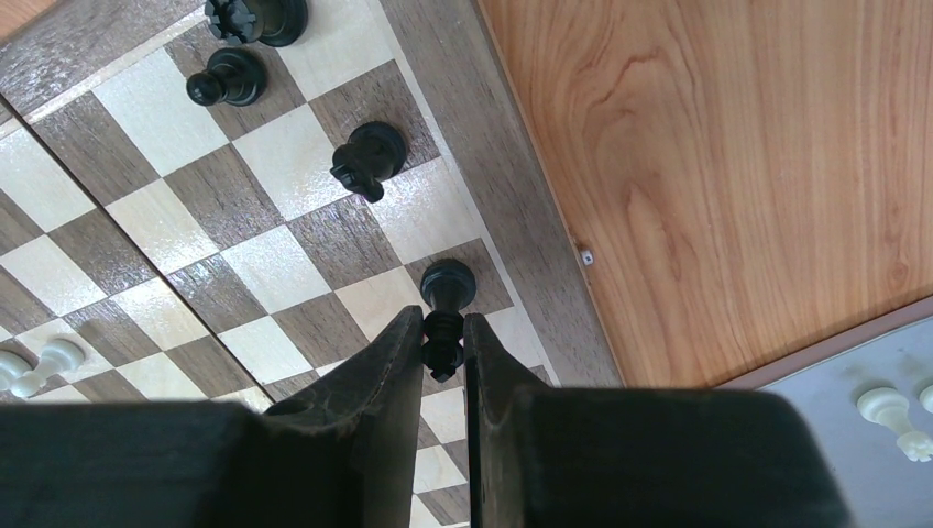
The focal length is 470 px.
Before the grasp: does the small black pawn @ (231, 81) fit within a 0.93 cm grip aperture? nope
Tell me the distance between the camera and the small black pawn @ (231, 81). Measure in cm. 12.7 cm
